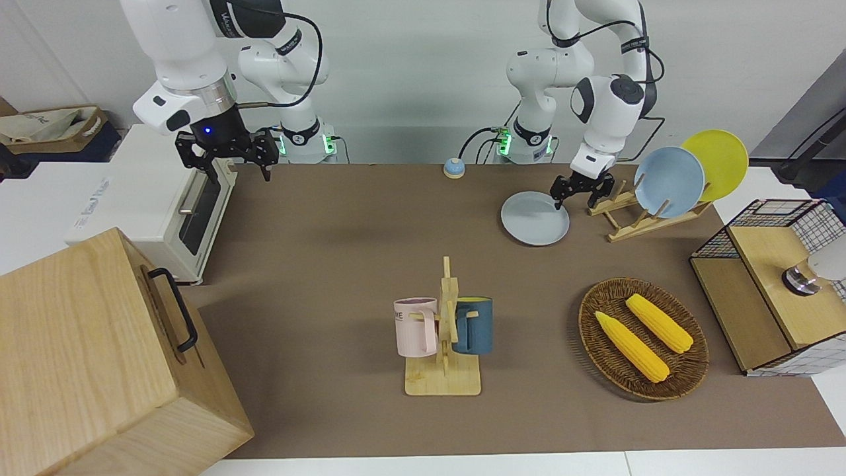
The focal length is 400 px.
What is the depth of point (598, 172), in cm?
87.6
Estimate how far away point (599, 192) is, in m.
1.042
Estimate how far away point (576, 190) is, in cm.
100.2
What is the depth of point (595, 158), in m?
0.889
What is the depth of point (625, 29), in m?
0.893
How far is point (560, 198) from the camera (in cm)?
102.5
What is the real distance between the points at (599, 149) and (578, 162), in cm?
5.1
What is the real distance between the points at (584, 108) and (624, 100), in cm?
9.7
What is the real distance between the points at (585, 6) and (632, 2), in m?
0.092
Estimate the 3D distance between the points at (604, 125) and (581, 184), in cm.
18.4
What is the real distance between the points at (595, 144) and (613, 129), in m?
0.051
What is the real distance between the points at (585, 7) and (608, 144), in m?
0.305
